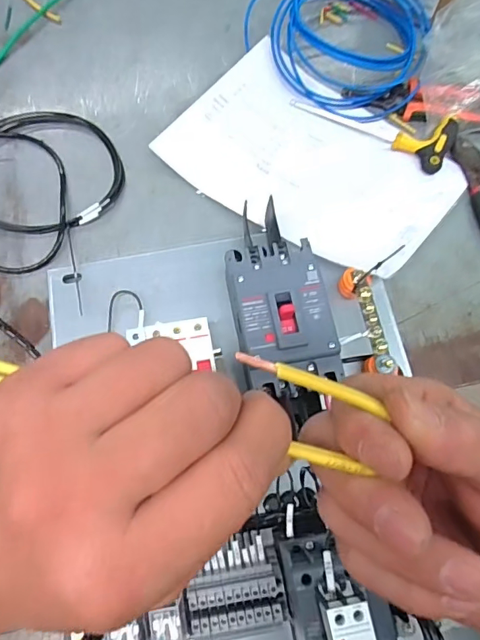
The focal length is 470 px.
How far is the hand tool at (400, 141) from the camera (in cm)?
53.7
